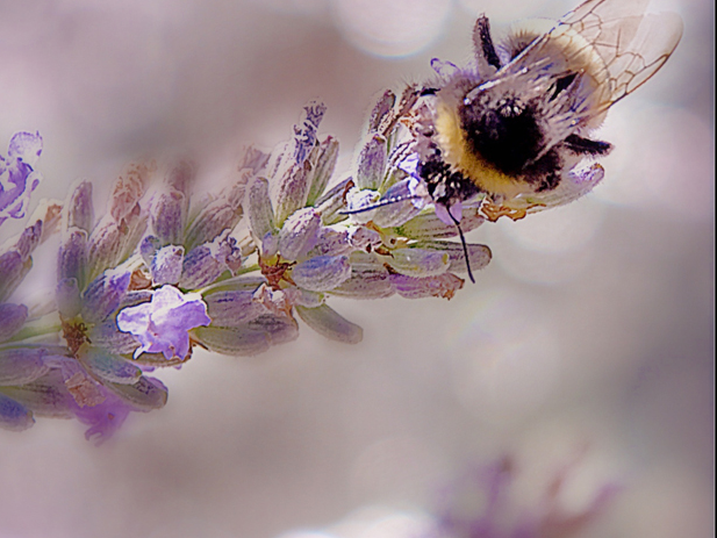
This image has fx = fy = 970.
Prompt: For the log: distance between the surface at (257,336) and the bumblebee at pixel (525,112) (m)? Number only.
Response: 0.020

Prompt: How far from the surface at (248,189) is the surface at (552,171) (m)? Number only.
Response: 0.018

Prompt: So how far away from us is the bumblebee at pixel (525,112) in this picture (m)? Number only.
Response: 0.055

